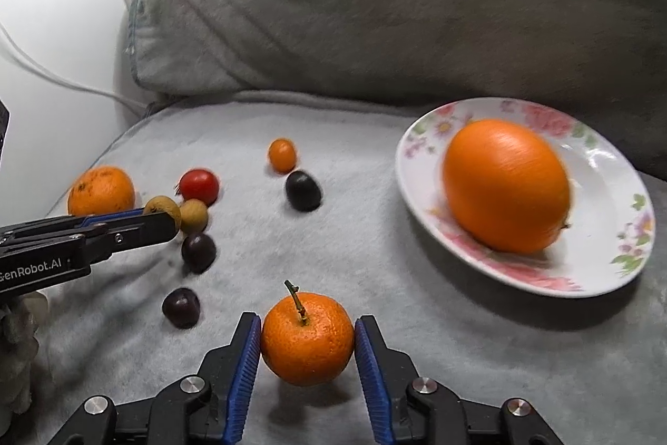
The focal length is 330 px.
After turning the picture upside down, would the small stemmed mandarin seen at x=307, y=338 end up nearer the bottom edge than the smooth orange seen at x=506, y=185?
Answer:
no
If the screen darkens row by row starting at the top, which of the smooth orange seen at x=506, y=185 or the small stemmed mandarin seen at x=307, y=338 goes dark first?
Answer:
the smooth orange
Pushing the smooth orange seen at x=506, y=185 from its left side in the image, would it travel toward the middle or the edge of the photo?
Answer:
the edge
